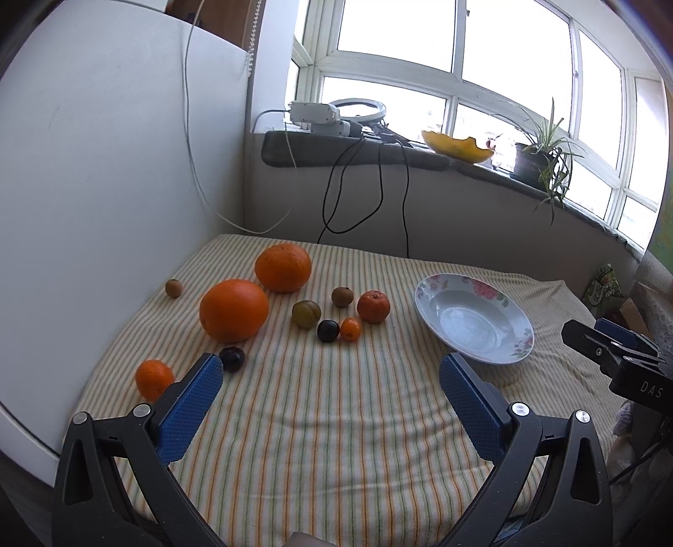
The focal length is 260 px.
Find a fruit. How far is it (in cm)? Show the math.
Position in the image: (315, 312)
Edge pixels: (292, 314), (321, 314)
Size in pixels = 321 - 292 = 29 px
Real size ≈ 3.3 cm
Depth = focal length · real size / size in pixels = 260 · 3.3 / 29 = 29.6 cm
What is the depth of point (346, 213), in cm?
57.2
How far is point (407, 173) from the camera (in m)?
0.51
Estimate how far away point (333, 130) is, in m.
0.52
